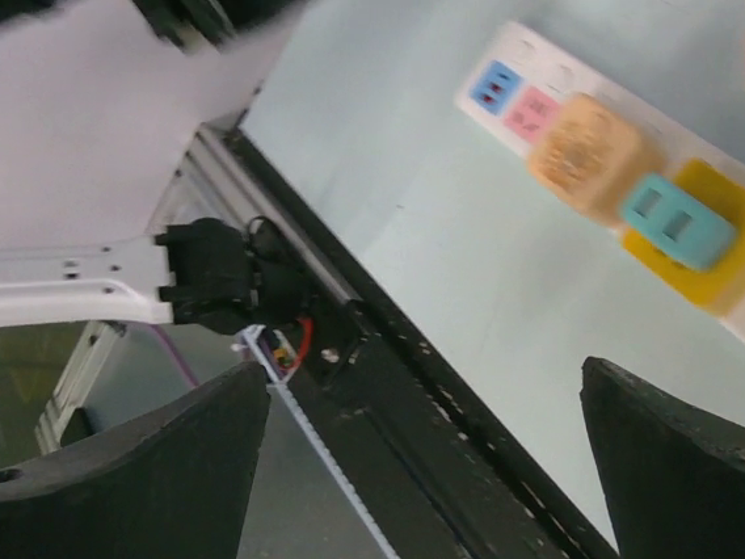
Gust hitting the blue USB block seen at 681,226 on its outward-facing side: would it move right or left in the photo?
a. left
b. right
a. left
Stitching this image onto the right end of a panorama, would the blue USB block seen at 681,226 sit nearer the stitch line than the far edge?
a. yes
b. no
b. no
